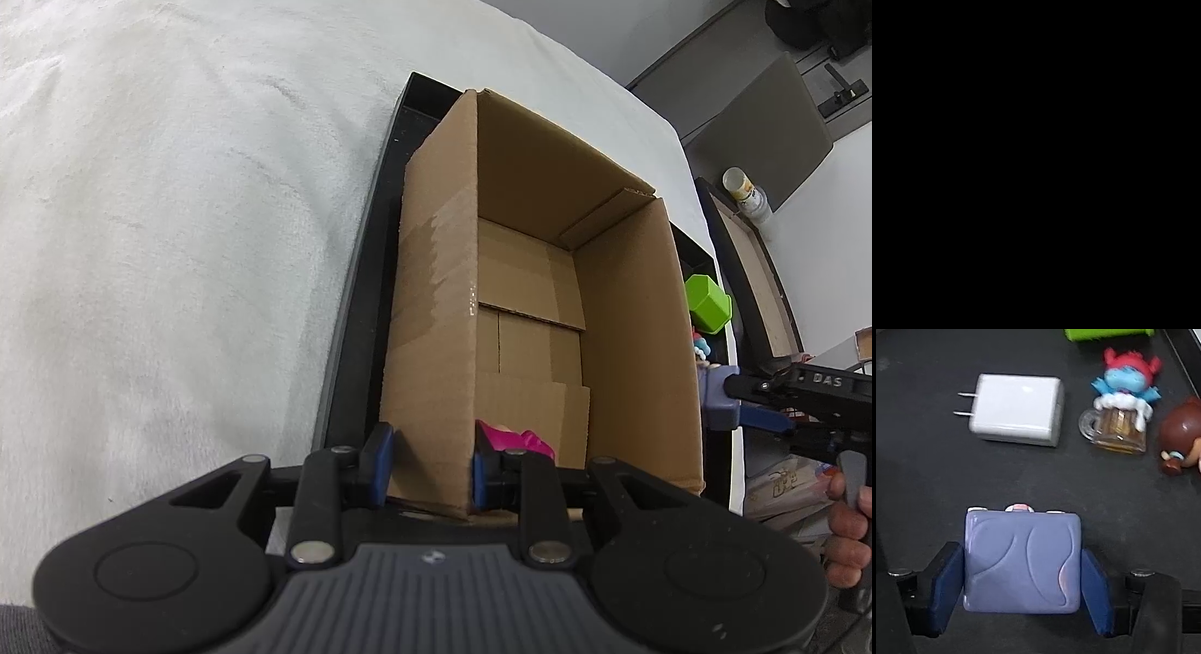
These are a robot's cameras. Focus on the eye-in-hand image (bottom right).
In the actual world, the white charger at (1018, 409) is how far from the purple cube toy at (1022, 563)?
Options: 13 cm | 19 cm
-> 13 cm
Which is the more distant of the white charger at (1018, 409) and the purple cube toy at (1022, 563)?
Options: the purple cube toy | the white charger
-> the white charger
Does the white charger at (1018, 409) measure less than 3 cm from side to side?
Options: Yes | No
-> No
